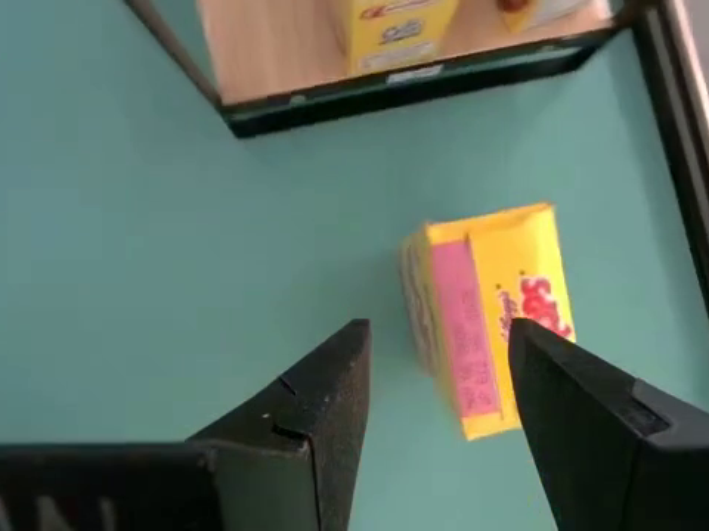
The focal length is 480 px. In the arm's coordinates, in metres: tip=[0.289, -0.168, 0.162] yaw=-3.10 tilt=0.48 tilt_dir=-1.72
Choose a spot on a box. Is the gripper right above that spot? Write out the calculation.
Box: pixel (479, 263)
Where the gripper would land: (399, 327)
Error right in the image ≈ 0.016 m
Error up in the image ≈ 0.022 m
Image right, in the arm's axes = (cos(yaw), sin(yaw)) = (cos(-3.10), sin(-3.10)) = (-0.999, -0.042)
Image up, in the arm's axes = (-sin(yaw), cos(yaw)) = (0.042, -0.999)
Move = error right × image right + error up × image up = 0.016 × (-0.999, -0.042) + 0.022 × (0.042, -0.999) = (-0.015, -0.023) m
Target = tip + move = (0.289, -0.168) + (-0.015, -0.023) = (0.274, -0.191) m
Distance to move = √((-0.015)² + (-0.023)²) = 0.027 m
Lined up (within 0.02 m)? 0.027 ≥ 0.02, so no
